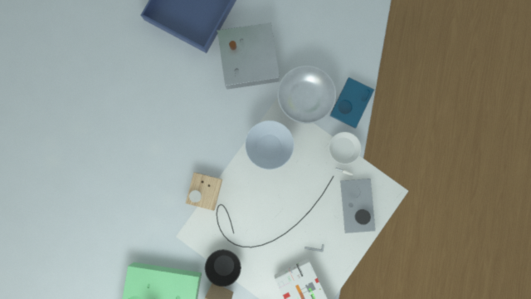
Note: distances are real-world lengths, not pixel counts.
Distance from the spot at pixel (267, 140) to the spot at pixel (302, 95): 14.2 cm
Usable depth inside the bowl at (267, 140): 5.2 cm
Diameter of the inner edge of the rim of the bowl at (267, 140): 11.2 cm
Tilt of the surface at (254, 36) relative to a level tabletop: 0°
